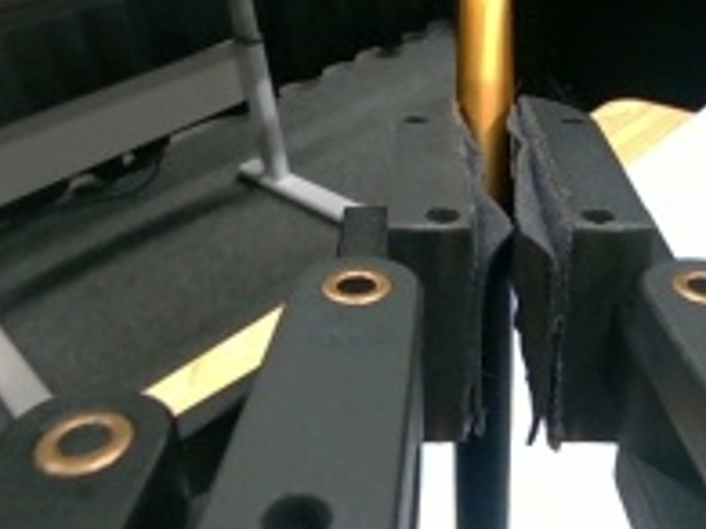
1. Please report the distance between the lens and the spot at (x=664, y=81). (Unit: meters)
About 1.216 meters
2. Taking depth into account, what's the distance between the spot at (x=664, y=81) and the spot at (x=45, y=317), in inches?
About 51.9 inches
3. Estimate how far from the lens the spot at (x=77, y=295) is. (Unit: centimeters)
About 178.3 centimeters
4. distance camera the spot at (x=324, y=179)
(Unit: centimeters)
About 207.0 centimeters
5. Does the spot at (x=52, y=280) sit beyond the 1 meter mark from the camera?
Yep
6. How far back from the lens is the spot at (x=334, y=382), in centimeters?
About 6.5 centimeters
